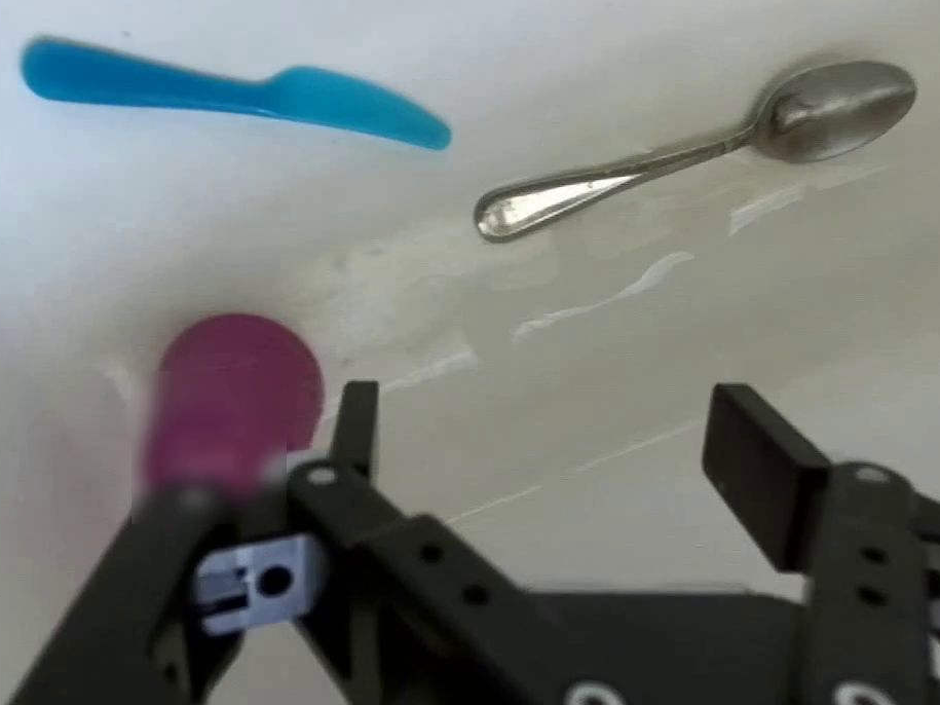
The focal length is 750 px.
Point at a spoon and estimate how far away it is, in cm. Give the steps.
Pixel: (840, 102)
Endpoints: (478, 227), (914, 82)
Size in pixels = √((914 − 478)² + (227 − 82)²) = 459 px
Real size ≈ 20.6 cm
Distance = focal length × real size / size in pixels = 750 × 20.6 / 459 = 33.7 cm
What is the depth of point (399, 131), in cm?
32.6
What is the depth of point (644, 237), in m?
0.357
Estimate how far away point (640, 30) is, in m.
0.327
